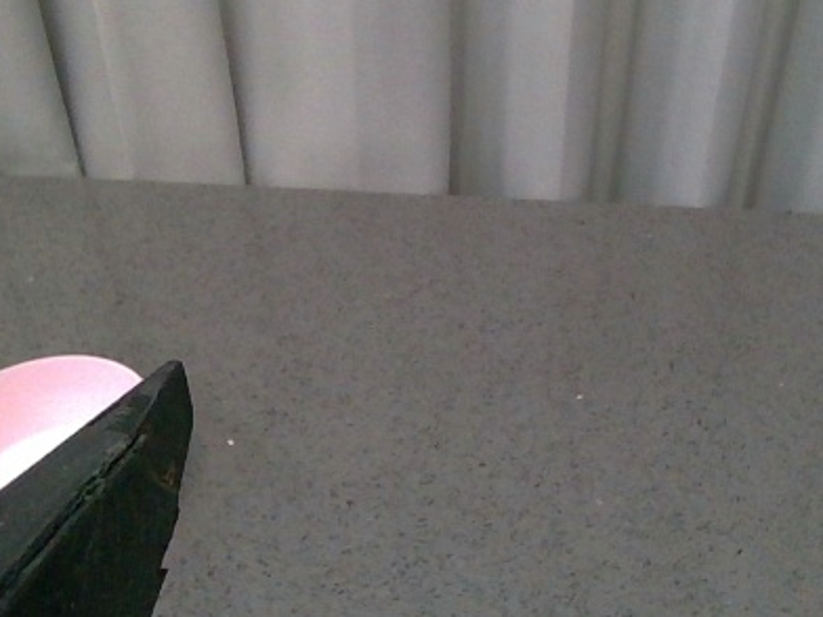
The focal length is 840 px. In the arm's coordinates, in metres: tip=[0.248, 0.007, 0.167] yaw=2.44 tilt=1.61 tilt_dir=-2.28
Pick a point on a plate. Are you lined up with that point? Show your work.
Plate: at (1, 424)
Spot straight below the gripper: below the picture
Gap right in the picture: about -0.257 m
Gap up in the picture: about 0.264 m
Picture right, in the arm's axes = (cos(yaw), sin(yaw)) = (cos(2.44), sin(2.44)) = (-0.764, 0.645)
Picture up, in the arm's axes = (-sin(yaw), cos(yaw)) = (-0.645, -0.764)
Move = gap right * picture right + gap up * picture up = -0.257 * (-0.764, 0.645) + 0.264 * (-0.645, -0.764) = (0.026, -0.367) m
New position = tip + move = (0.248, 0.007) + (0.026, -0.367) = (0.274, -0.360) m
Length of the move = sqrt(0.026^2 + (-0.367)^2) = 0.368 m
Lined up (within 0.02 m)? 0.368 >= 0.02, so no
